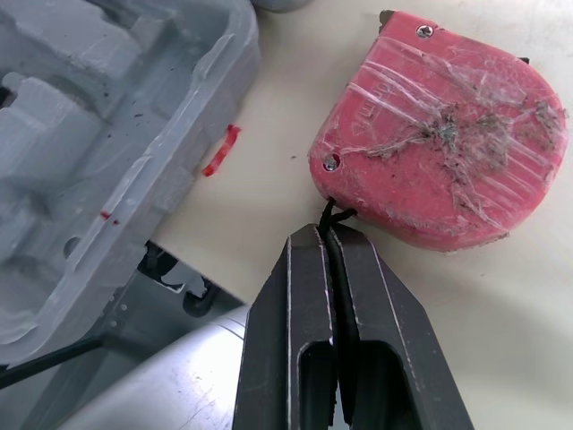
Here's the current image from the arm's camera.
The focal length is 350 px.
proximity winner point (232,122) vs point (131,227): point (131,227)
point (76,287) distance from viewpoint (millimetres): 87
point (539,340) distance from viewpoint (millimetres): 89
